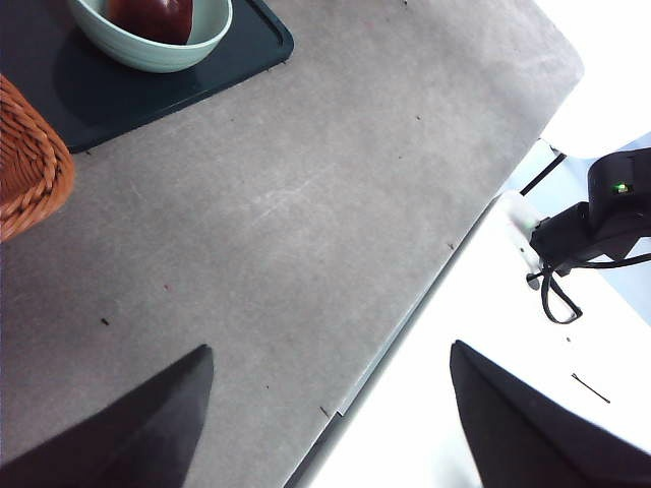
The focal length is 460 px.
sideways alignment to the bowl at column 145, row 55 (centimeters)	left: 13
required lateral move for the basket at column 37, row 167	left
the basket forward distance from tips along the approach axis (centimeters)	14
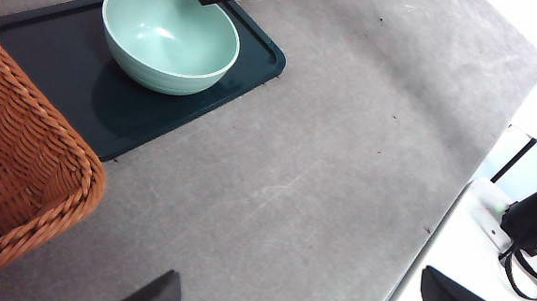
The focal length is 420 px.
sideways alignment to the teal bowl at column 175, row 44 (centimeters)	left: 13
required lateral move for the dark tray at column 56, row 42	left
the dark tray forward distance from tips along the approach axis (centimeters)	30
